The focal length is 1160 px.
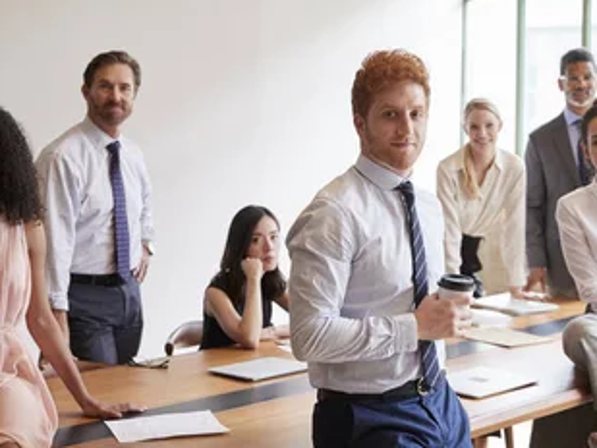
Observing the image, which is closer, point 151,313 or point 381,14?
point 151,313

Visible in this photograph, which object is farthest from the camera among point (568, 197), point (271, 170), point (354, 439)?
point (271, 170)

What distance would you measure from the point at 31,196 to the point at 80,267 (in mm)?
1487

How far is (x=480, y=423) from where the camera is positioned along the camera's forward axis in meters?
3.20

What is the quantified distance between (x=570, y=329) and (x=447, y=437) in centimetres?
102

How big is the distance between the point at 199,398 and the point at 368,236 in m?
0.96

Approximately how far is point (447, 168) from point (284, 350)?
214 centimetres

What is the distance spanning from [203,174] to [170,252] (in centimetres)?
49

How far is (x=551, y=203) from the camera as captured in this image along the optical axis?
19.2ft

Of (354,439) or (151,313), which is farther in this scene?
(151,313)

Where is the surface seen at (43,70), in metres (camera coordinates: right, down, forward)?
(-1.26, -0.76, 5.78)

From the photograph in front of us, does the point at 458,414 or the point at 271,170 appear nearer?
the point at 458,414

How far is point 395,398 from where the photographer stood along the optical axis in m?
2.79

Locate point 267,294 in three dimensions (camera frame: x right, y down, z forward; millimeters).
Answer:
(-123, 282, 4681)

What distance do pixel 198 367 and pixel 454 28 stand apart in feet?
16.4

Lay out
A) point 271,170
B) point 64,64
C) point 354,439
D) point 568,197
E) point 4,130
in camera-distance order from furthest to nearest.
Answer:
point 271,170
point 64,64
point 568,197
point 4,130
point 354,439

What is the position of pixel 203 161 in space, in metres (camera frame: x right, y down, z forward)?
(-0.54, -0.36, 6.64)

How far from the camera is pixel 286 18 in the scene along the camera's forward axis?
7111mm

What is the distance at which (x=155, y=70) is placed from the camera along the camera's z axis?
633cm

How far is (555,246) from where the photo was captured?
5.73 meters

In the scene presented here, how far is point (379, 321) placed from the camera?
8.90 ft

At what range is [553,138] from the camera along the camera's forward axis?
5848 millimetres

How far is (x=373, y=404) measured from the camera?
2770mm
